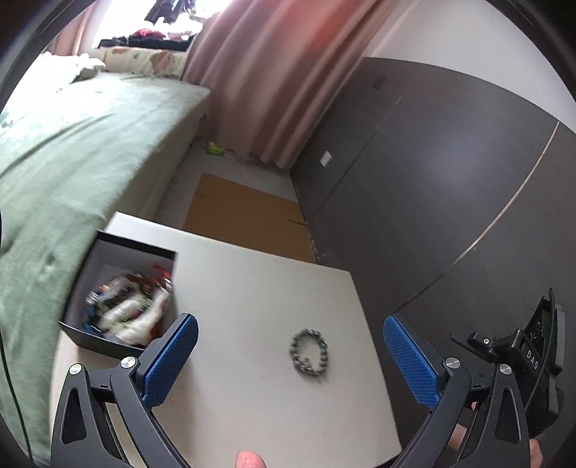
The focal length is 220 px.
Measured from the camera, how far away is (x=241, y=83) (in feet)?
3.583

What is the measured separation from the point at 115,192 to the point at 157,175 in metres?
0.300

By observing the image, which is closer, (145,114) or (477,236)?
(477,236)

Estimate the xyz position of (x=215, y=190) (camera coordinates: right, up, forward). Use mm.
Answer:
(-413, 331, 1144)

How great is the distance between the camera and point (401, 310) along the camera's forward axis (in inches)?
25.03

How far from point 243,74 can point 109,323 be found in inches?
58.60

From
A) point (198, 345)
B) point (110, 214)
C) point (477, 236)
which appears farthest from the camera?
point (477, 236)

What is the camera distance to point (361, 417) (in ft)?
0.744

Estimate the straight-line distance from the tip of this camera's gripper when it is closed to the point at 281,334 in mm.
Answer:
163

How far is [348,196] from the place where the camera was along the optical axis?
1.016 metres

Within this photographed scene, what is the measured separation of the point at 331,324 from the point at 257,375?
144 millimetres

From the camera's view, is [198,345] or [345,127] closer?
[198,345]

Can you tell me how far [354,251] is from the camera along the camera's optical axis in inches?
35.43

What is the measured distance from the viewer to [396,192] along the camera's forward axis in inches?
29.76

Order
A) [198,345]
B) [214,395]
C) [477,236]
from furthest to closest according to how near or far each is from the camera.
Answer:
[477,236] > [198,345] > [214,395]

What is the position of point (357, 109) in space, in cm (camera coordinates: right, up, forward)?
(39.4, 82.6, 106.9)

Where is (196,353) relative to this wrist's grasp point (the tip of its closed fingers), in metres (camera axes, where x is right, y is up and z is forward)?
(-0.100, -0.076, 0.075)

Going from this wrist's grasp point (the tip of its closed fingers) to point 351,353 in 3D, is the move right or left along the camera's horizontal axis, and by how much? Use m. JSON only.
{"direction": "right", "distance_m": 0.092}

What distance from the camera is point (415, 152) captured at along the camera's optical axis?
0.691 metres

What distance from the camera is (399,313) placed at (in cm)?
63.6

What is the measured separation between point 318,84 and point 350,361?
1551mm

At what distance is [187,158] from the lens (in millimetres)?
1224

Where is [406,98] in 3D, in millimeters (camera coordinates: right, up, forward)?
(535, 700, 739)

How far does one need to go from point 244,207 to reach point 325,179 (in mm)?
487

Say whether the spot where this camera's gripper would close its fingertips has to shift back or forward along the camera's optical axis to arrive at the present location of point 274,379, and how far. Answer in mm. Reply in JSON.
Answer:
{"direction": "forward", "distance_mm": 96}

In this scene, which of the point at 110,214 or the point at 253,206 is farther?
the point at 253,206

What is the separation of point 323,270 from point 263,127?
51.95 inches
